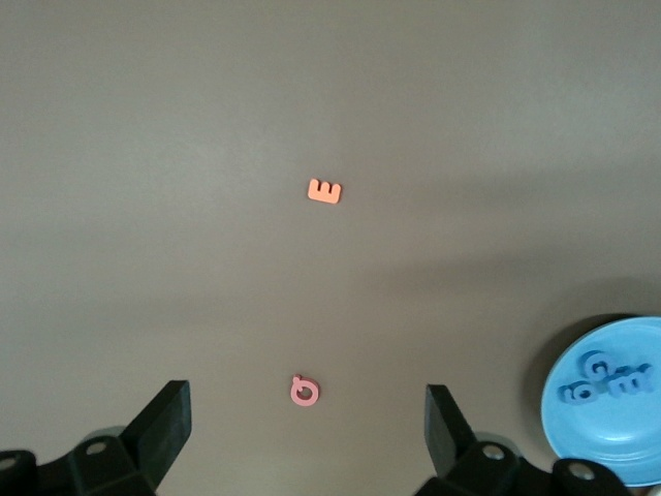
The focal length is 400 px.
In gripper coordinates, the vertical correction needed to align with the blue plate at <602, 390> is 11.4cm down.
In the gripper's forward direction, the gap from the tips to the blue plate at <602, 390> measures 26.7cm.
